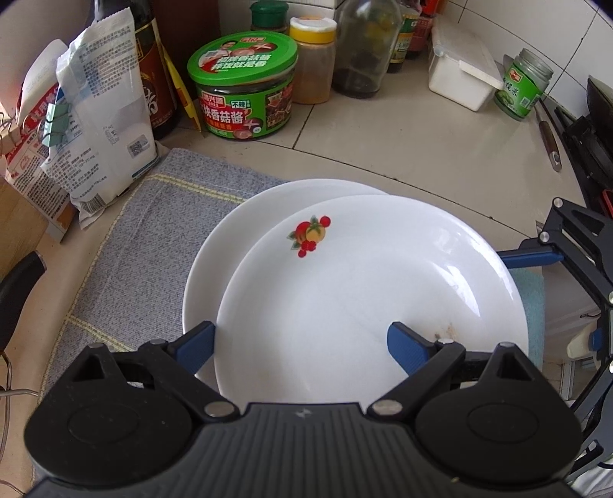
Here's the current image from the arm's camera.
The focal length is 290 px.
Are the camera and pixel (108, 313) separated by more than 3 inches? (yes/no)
Yes
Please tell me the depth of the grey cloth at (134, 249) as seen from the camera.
8.1 inches
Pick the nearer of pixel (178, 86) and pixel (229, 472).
Pixel (229, 472)
